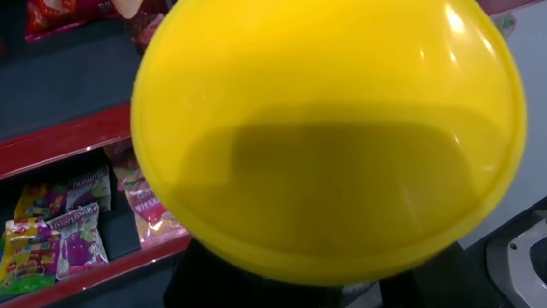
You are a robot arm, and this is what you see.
Report the point-to-point distance between the spot at (69, 194) and the spot at (132, 208). Answer in centimetres. Just the number. -> 18
Along the viewing direction, how far away is the spot at (23, 39) (centimetres)? Just the number. -> 47
Who is nearer to the camera, the spot at (105, 135) or the spot at (94, 43)? -> spot at (105, 135)
What's the camera depth reading for the spot at (132, 208) (centimetres)? Just the number. -> 73
Compute the depth of the spot at (23, 294) in camera coordinates. Answer in centimetres. Just the number. -> 67
Which sits in front relative to the camera, the spot at (103, 132) or the spot at (69, 194)? -> spot at (103, 132)
Distance from the spot at (23, 294) to the spot at (105, 135) (centimetres)? Just the number. -> 53
